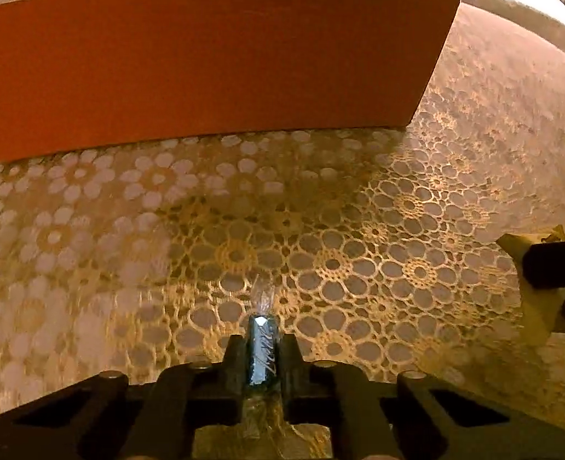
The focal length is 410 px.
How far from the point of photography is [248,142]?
0.830 ft

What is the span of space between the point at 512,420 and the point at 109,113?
0.229 metres

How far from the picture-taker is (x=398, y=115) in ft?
0.880

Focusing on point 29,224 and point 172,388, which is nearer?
point 172,388

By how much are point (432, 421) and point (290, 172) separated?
0.189 m

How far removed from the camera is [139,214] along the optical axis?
0.697 ft

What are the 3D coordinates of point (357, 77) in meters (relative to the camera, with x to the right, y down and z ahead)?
(0.045, -0.091, 0.230)

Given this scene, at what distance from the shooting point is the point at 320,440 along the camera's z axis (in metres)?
0.158

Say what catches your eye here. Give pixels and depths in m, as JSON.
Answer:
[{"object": "blue candy", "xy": [261, 348], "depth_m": 0.131}, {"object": "orange box", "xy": [189, 58], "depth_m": 0.193}]

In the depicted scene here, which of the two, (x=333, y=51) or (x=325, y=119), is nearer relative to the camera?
(x=333, y=51)

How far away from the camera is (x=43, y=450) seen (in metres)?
0.054

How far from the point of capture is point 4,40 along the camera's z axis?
0.491 feet

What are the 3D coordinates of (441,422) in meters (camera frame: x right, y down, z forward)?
(0.031, 0.037, 0.069)

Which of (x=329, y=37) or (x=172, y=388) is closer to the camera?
(x=172, y=388)

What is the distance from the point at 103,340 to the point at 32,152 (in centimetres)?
13.2

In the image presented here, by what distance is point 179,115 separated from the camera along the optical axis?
227 mm

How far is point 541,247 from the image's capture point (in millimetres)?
146

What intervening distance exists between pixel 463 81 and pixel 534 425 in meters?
0.355
